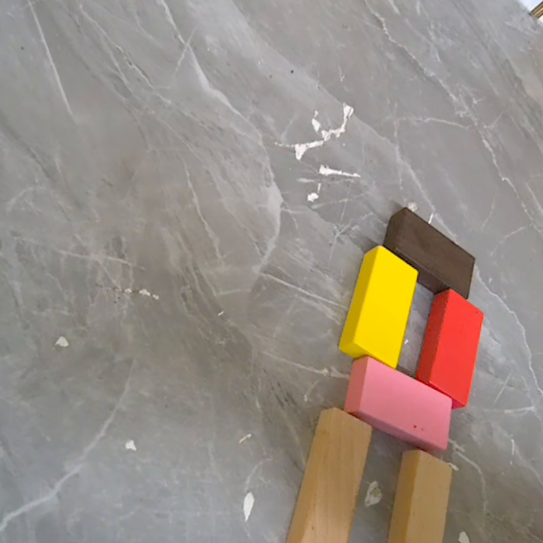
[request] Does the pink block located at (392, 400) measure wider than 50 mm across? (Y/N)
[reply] N
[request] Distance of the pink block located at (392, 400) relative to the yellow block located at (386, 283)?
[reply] ~61 mm
